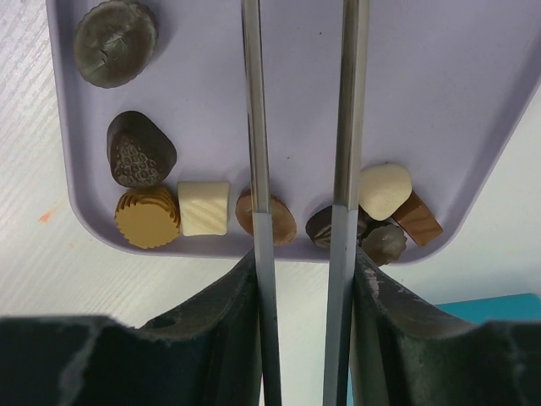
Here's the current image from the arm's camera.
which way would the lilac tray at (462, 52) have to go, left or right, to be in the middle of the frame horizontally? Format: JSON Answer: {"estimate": "left"}
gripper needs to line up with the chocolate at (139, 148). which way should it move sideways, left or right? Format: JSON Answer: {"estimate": "left"}
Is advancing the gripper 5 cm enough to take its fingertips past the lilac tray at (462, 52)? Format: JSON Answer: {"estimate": false}
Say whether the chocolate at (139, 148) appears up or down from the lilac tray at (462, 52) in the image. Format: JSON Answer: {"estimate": "down"}
